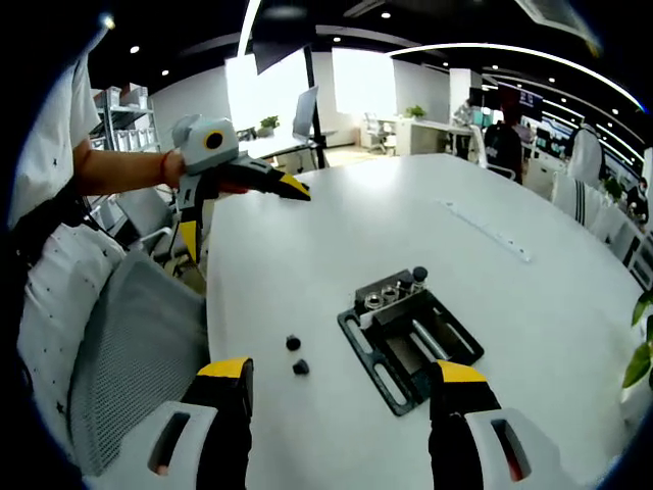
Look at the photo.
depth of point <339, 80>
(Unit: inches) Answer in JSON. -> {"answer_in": 135.1}
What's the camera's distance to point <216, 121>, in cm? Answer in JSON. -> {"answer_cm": 19.2}
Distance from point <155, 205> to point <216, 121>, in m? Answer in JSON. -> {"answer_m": 1.586}
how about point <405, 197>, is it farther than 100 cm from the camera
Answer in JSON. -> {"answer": false}
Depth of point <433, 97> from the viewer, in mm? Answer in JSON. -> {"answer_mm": 4115}
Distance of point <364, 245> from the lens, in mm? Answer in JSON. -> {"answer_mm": 400}
